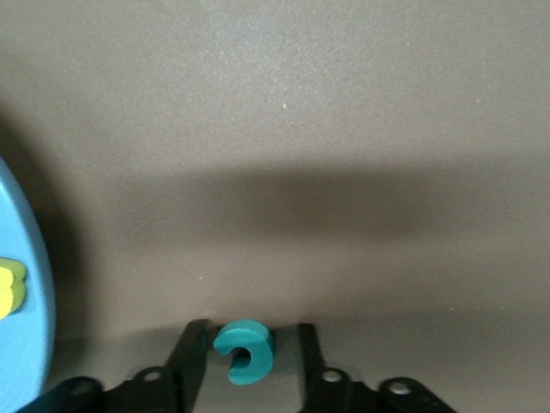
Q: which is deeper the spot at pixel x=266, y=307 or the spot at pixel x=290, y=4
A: The spot at pixel x=266, y=307 is deeper.
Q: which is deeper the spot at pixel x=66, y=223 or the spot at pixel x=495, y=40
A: The spot at pixel x=66, y=223 is deeper.
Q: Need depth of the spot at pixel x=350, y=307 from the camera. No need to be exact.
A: That's 15 centimeters.
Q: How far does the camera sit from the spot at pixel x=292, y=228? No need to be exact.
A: Close to 15 centimeters.
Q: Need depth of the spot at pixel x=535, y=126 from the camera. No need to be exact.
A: The spot at pixel x=535, y=126 sits about 13 centimeters away.
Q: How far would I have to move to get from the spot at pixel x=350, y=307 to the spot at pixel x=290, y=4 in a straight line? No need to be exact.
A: About 11 centimeters apart.
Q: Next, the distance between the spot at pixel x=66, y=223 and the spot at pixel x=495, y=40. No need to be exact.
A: About 17 centimeters, straight-line.
